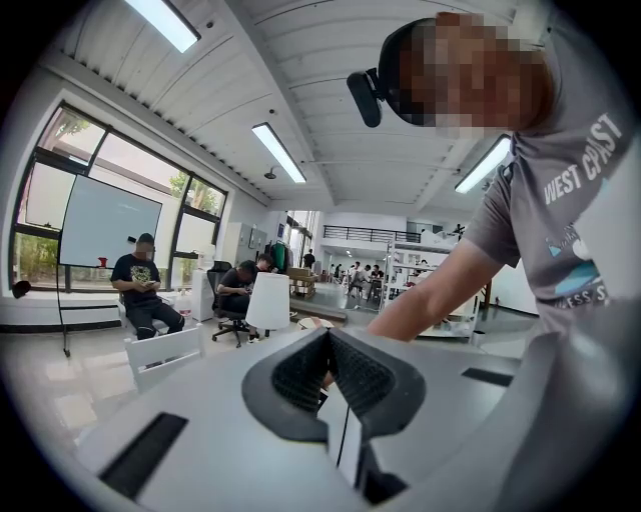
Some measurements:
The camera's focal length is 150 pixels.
(1) Could you check if pixel (220,232) is closer to the camera than 1 m? Return a boolean.
Solution: false
(2) So is pixel (359,303) further from the camera than 7 m, would you say? Return a boolean.
Solution: false
(3) What's the z-distance of pixel (397,220) from the camera?
Solution: about 4.40 m
(4) How far are pixel (220,232) and pixel (359,303) from each other?
Solution: about 3.90 m
(5) Camera-to-pixel (231,223) range?
Solution: about 2.80 m
